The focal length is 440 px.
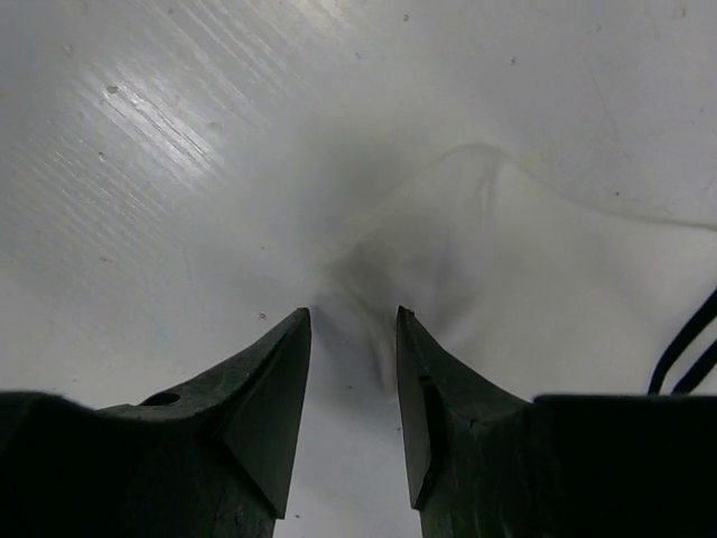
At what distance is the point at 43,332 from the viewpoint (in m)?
0.153

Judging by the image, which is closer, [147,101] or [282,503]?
[282,503]

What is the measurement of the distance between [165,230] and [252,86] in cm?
5.4

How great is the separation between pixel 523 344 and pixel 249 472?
4.85 inches

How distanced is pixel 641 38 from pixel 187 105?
5.48 inches

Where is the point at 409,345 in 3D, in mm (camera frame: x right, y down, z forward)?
(11, 20, 113)

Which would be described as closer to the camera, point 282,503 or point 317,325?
point 282,503

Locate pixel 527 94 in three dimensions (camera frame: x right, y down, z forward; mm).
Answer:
(50, -54, 137)

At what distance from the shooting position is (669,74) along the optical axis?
13.8 centimetres

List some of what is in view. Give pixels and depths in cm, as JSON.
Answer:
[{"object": "table", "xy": [134, 168], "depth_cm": 13.6}]

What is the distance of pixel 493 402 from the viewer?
0.075 m

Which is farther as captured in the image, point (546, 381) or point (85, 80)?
point (546, 381)

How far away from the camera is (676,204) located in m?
0.154

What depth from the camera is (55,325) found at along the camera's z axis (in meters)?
0.152

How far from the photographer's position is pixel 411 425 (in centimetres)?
10.1

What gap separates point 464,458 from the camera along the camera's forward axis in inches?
1.94

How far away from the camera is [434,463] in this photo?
0.067 meters

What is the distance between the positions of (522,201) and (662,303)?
7.4cm
